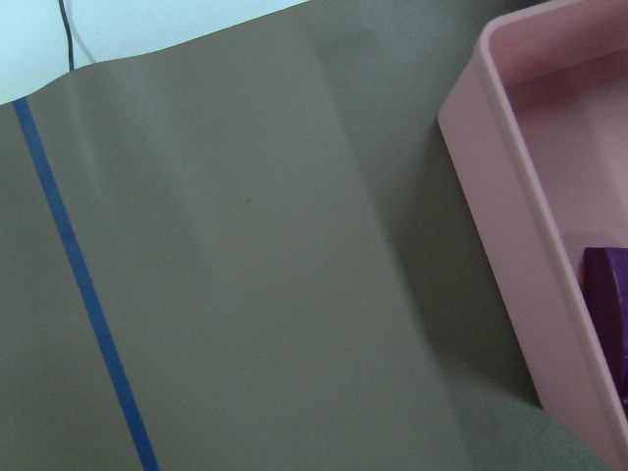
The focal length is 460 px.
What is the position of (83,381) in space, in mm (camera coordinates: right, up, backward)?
(-153, -95, -303)

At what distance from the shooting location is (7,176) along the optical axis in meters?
0.306

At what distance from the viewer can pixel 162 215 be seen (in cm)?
30.8

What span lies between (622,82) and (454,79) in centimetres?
11.9

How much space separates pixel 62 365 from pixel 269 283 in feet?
0.485

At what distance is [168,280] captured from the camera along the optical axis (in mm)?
307

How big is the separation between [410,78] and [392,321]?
6.61 inches

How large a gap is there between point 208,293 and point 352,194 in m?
0.119

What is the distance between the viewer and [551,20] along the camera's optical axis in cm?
22.8

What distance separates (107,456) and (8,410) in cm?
7.3

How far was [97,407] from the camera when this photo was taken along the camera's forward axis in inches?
11.93

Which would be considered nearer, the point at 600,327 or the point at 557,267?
the point at 557,267

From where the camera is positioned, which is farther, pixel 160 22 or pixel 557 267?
pixel 160 22

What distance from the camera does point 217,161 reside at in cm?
31.0

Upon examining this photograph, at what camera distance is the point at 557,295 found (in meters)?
0.226

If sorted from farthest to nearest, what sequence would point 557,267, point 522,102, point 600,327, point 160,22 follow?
point 160,22 > point 522,102 > point 600,327 > point 557,267

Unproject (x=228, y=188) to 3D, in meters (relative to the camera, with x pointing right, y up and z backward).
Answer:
(-0.059, 0.034, -0.310)

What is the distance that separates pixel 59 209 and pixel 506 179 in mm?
280

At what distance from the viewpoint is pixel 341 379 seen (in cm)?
30.8

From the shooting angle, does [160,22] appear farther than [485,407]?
Yes

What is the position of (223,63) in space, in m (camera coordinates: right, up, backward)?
(-0.062, 0.120, -0.312)

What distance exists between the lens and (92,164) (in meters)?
0.308

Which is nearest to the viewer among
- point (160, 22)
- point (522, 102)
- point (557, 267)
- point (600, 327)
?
point (557, 267)
